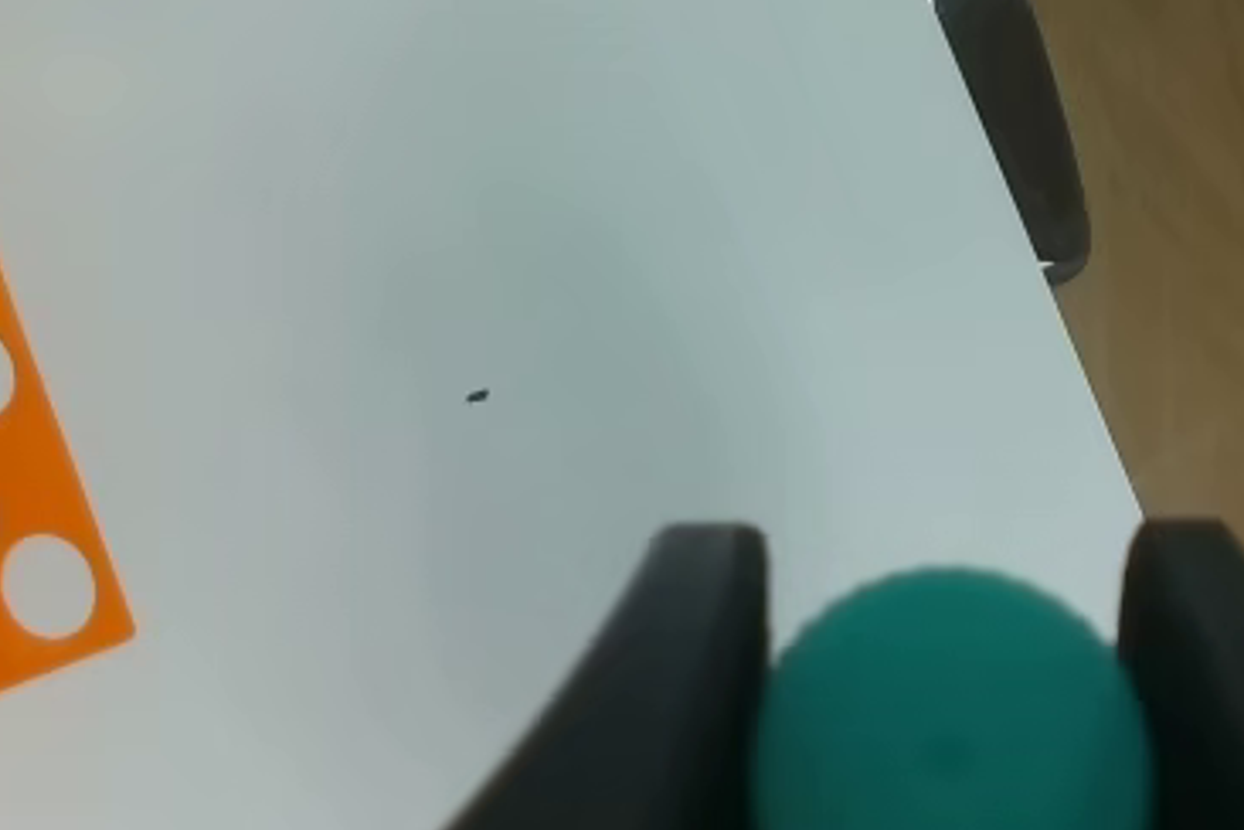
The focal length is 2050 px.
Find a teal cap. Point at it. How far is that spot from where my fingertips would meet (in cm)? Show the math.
Where the fingertips would meet: pixel (942, 671), depth ≈ 12.4 cm
Teal cap: pixel (953, 760), depth ≈ 10.2 cm
Ahead = object depth - fingertip depth = 10.2 - 12.4 = -2.2 cm
Right of the fingertips ≈ 0.0 cm
Down from the fingertips ≈ -0.1 cm
Distance = √(ahead² + right² + down²) = √((-2.2)² + 0.0² + (-0.1)²) = 2.2 cm
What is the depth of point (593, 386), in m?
0.536
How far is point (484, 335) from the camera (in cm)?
51.1
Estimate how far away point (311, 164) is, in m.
0.485
